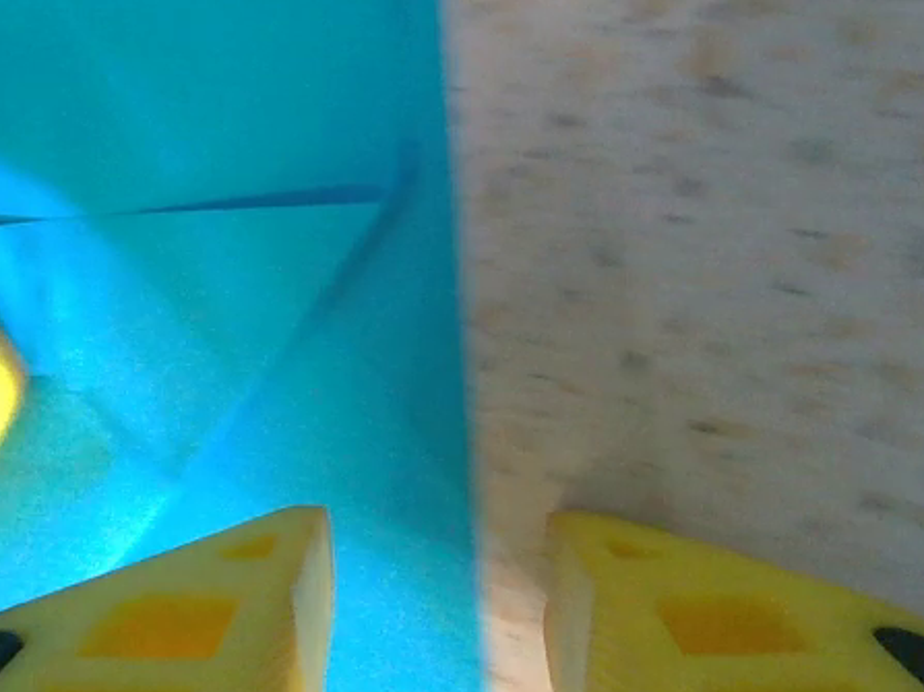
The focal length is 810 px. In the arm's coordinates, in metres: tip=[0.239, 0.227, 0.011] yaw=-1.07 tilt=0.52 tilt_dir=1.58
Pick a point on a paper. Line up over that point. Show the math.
Paper: pixel (133, 13)
Going straight down, the gripper lands at: (452, 529)
Offset right in the picture ≈ -0.042 m
Offset up in the picture ≈ 0.062 m
Picture right, in the arm's axes = (cos(yaw), sin(yaw)) = (cos(-1.07), sin(-1.07)) = (0.480, -0.877)
Picture up, in the arm's axes = (-sin(yaw), cos(yaw)) = (0.877, 0.480)
Move = offset right × picture right + offset up × picture up = -0.042 × (0.480, -0.877) + 0.062 × (0.877, 0.480) = (0.034, 0.067) m
Target = tip + move = (0.239, 0.227) + (0.034, 0.067) = (0.273, 0.294) m
Length of the move = √(0.034² + 0.067²) = 0.075 m
Lined up already (within 0.02 m)? 0.075 ≥ 0.02, so no
